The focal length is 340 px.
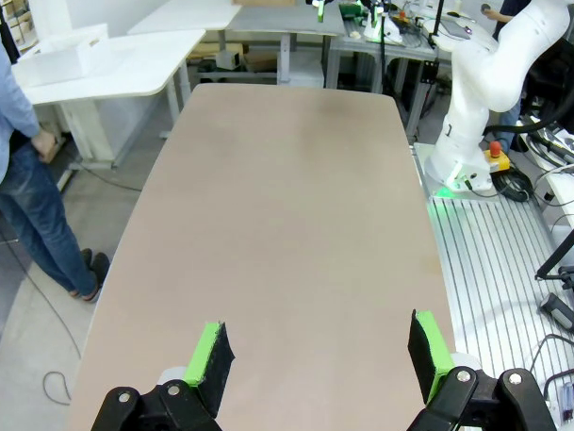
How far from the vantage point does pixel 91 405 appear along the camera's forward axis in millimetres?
389

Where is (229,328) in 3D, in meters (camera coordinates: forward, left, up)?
(0.518, 0.091, -0.179)

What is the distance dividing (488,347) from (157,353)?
0.70 metres

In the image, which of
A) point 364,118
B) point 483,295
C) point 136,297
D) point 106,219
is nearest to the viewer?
point 136,297

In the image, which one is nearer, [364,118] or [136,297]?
[136,297]

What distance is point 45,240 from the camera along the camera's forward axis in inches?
38.57

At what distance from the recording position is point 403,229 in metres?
0.72

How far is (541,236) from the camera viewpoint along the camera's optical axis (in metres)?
0.91

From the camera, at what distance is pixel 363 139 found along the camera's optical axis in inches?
37.94

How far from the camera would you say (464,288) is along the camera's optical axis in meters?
0.78

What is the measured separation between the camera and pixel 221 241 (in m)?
0.64

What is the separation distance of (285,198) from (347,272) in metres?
0.22

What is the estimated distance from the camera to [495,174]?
1022 millimetres

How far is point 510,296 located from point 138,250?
2.914 ft

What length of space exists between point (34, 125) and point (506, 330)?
52.51 inches

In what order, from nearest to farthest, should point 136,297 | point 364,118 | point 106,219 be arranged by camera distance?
point 136,297
point 364,118
point 106,219

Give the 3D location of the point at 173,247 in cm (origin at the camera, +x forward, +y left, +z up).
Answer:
(61.2, 21.1, -5.9)

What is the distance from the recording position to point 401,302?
595 millimetres

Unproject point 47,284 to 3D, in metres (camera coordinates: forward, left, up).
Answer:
(1.330, 1.142, -0.322)

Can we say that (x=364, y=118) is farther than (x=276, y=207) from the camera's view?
Yes

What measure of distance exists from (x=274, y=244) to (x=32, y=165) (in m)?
0.76

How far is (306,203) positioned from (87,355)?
0.53 m
